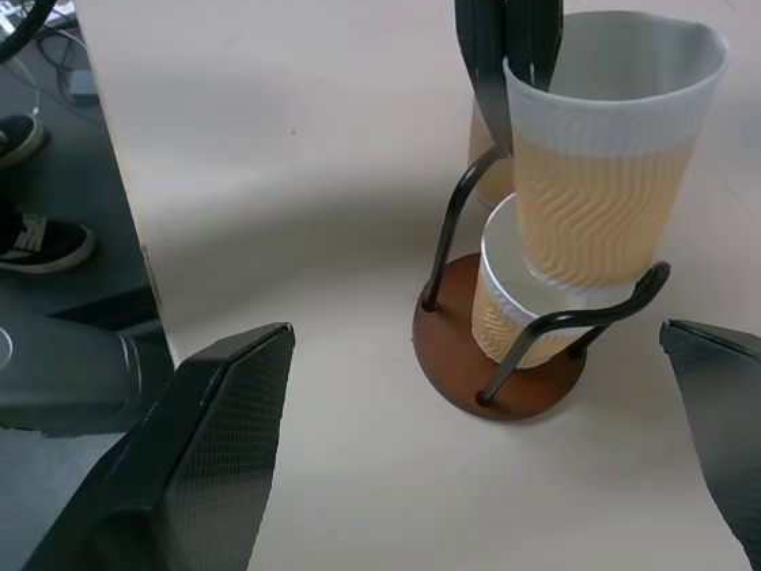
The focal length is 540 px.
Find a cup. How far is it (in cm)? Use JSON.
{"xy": [605, 140], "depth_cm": 15.7}
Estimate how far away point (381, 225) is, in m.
0.345
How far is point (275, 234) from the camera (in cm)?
33.6
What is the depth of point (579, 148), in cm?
16.2
